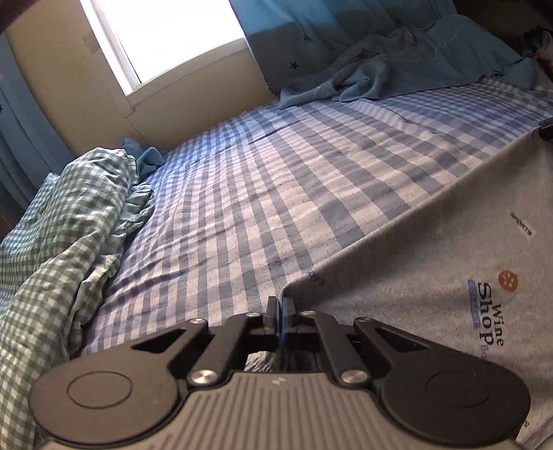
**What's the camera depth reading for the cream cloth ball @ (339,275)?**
I can't see the cream cloth ball here.

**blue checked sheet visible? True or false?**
true

